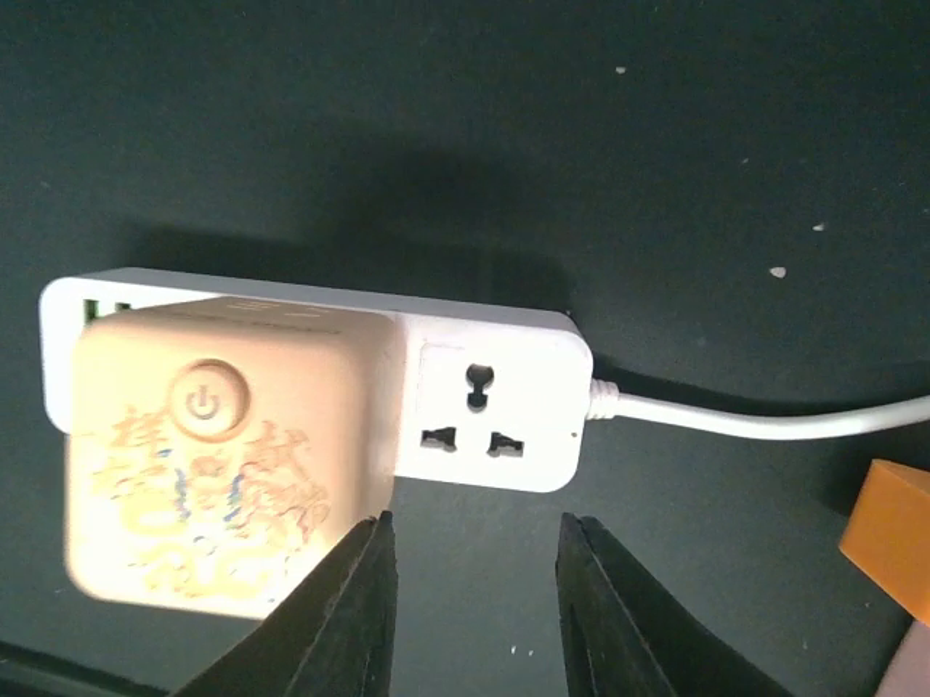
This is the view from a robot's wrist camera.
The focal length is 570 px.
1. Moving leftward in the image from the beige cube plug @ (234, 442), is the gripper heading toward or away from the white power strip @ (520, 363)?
away from
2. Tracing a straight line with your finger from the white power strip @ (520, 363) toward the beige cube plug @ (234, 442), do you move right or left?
left
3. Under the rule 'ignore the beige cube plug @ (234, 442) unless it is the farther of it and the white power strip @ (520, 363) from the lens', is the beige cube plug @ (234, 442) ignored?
yes
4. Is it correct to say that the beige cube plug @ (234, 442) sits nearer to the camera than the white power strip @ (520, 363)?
yes
